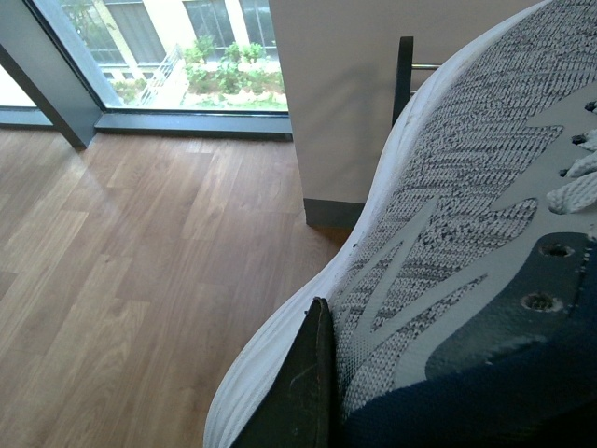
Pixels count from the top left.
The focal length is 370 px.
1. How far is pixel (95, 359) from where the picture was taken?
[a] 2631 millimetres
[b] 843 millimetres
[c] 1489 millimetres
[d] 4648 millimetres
b
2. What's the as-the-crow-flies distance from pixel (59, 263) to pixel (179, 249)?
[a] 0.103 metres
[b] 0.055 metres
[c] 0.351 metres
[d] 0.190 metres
c
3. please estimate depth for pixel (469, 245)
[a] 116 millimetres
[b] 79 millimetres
b
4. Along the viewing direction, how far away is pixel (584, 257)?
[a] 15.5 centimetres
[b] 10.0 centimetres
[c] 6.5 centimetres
c
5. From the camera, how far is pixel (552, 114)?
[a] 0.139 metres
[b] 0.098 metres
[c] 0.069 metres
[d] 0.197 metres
b
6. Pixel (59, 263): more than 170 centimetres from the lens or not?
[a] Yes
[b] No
b
